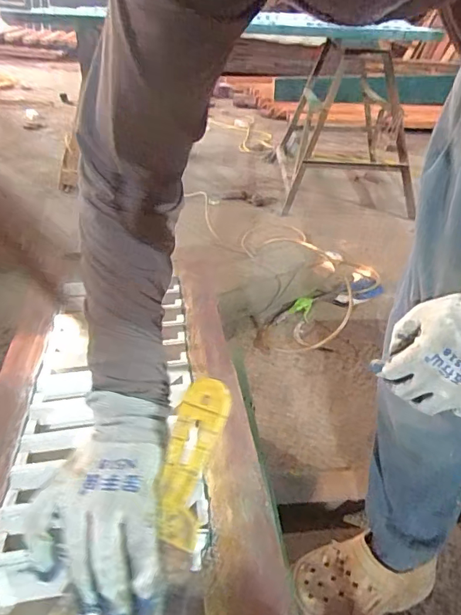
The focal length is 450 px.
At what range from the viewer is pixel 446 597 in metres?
0.713

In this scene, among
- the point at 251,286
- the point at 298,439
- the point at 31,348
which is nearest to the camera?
the point at 31,348

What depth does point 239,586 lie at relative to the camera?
1.112ft

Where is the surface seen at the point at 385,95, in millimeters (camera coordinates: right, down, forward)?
(698, -952, 2023)

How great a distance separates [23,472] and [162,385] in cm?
16.6

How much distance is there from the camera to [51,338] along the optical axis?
0.585 m

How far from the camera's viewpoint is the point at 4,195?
1.934 m

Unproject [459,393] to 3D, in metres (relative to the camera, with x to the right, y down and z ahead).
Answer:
(0.226, 0.085, 0.443)

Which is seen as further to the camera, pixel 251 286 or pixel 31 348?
pixel 251 286

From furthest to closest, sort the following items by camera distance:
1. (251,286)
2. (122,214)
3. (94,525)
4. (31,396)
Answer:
(251,286) > (31,396) > (122,214) > (94,525)

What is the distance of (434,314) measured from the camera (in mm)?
461

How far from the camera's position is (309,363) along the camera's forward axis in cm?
118.6

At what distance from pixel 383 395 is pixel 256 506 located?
0.910ft

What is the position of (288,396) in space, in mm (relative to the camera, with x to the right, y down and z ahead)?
(140, 214, 1077)

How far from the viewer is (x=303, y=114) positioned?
2.199 meters

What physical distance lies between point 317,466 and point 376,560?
0.789 feet

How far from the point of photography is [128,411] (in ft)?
1.179

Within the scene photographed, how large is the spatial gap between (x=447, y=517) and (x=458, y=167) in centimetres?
46.4

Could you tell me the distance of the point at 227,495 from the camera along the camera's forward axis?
1.305 ft

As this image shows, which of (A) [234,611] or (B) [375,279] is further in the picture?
(B) [375,279]

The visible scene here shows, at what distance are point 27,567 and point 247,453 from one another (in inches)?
7.98

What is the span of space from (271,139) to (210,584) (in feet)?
7.136
